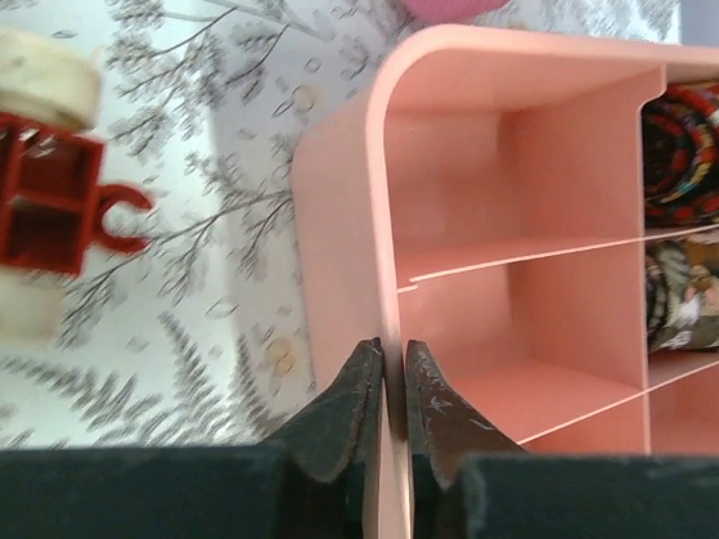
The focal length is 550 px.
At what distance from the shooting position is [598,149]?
0.204 m

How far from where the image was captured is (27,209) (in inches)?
4.90

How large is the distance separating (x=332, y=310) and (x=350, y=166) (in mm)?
53

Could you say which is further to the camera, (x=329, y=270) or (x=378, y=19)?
(x=378, y=19)

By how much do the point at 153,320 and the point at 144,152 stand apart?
0.052 metres

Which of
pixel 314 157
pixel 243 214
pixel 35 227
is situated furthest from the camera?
pixel 243 214

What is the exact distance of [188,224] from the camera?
185mm

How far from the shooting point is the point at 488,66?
0.158m

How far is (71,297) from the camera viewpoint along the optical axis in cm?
16.6

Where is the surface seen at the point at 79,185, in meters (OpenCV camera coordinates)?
(-0.063, -0.019, 0.129)

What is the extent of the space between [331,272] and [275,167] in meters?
0.053

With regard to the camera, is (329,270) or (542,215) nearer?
(329,270)

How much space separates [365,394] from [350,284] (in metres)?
0.056

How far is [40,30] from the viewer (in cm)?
15.9

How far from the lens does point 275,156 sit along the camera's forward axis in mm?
202

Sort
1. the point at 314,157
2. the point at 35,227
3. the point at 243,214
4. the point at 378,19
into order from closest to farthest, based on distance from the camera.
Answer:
the point at 35,227 < the point at 314,157 < the point at 243,214 < the point at 378,19

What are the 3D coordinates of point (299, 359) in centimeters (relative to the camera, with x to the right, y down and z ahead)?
(-2.3, 3.4, 21.2)

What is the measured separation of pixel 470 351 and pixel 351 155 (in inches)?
5.43

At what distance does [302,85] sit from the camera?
0.682 ft

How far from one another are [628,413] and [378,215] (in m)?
0.145

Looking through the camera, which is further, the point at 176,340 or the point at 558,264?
the point at 558,264

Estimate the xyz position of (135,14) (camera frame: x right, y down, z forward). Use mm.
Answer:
(-67, -77, 173)

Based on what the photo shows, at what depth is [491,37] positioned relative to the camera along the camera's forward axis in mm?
138
